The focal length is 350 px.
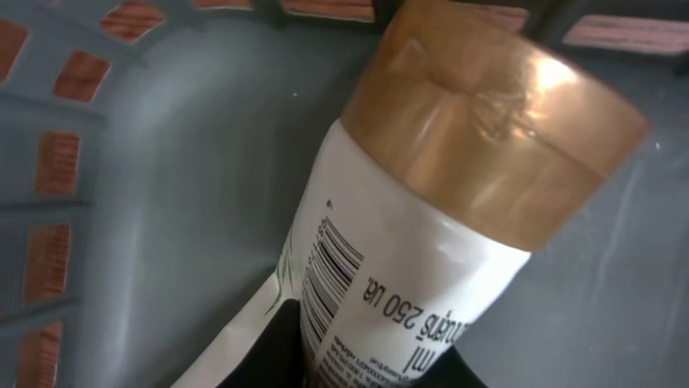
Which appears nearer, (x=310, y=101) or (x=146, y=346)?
(x=310, y=101)

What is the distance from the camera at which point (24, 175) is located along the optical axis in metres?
0.10

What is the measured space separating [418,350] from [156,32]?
4.50 inches

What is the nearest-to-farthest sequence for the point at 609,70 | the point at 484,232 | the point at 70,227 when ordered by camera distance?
the point at 484,232, the point at 609,70, the point at 70,227

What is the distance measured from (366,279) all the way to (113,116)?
10.8 centimetres

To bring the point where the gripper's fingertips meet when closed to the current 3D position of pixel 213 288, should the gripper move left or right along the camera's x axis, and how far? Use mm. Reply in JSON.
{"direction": "left", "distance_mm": 48}

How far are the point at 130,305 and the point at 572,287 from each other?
0.16m

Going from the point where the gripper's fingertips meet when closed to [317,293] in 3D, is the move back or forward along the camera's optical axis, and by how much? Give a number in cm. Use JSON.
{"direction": "back", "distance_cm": 2.4}

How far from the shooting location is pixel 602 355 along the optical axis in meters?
0.10

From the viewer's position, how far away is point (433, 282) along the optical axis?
0.06m

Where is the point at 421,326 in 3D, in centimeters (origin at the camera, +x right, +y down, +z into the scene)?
(1.3, 2.3, 6.2)

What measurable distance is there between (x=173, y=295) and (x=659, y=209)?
0.529ft

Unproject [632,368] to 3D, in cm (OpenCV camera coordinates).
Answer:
(8.3, 5.0, 10.0)

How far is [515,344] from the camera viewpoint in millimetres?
108

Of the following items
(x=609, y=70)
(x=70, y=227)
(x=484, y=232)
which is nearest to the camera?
(x=484, y=232)

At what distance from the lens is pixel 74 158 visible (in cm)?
11.6

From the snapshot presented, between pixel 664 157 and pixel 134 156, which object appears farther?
pixel 134 156

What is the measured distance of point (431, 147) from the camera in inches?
2.45

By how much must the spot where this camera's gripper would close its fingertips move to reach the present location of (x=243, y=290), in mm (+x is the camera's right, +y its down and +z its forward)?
(-36, 1, 32)

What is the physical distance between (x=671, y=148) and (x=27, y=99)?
0.18 m

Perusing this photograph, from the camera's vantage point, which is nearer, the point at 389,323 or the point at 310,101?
the point at 389,323

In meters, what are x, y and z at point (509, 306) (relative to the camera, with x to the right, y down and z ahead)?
(0.051, 0.034, 0.108)

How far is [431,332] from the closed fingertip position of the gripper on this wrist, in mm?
37

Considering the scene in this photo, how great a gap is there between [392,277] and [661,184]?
85mm

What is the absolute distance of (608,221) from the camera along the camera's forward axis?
0.322ft

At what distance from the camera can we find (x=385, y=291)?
6.3 cm

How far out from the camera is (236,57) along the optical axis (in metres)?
0.11
